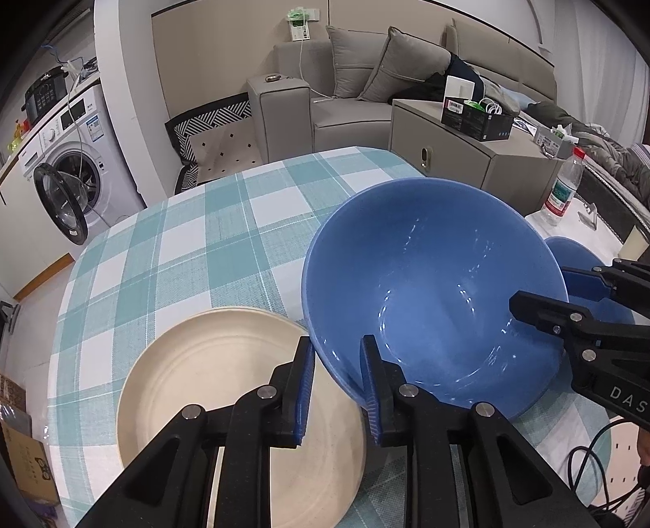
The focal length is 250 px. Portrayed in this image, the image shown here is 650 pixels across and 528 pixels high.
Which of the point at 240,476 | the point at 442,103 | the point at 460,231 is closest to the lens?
the point at 240,476

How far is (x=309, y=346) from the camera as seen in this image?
110mm

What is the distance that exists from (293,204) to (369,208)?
0.201m

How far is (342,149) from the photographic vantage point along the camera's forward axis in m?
0.476

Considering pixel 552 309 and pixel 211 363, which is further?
pixel 211 363

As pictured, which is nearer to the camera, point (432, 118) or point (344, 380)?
point (344, 380)

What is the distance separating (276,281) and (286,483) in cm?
19.5

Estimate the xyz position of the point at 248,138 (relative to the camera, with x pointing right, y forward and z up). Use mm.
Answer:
(-518, 1492, 845)

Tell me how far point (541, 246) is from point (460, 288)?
78 millimetres

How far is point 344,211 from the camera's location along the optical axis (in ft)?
0.535

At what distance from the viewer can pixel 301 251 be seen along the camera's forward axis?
0.292 metres

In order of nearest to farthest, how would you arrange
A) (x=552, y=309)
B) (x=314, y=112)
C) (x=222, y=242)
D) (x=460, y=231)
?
1. (x=552, y=309)
2. (x=460, y=231)
3. (x=222, y=242)
4. (x=314, y=112)

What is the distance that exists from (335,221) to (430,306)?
0.105 metres

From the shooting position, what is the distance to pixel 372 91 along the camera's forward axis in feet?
3.541

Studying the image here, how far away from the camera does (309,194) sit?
0.371 meters

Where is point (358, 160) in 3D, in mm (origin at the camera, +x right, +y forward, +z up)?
(61, 442, 194)

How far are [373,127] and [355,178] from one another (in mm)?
679

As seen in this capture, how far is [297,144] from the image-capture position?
899 mm

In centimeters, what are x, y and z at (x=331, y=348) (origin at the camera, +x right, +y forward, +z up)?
(0.3, 12.0, -4.2)

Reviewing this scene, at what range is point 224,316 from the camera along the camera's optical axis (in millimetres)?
200

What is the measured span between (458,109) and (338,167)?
0.336 meters

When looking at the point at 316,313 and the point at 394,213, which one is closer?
the point at 316,313

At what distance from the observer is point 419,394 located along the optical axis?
0.235 ft
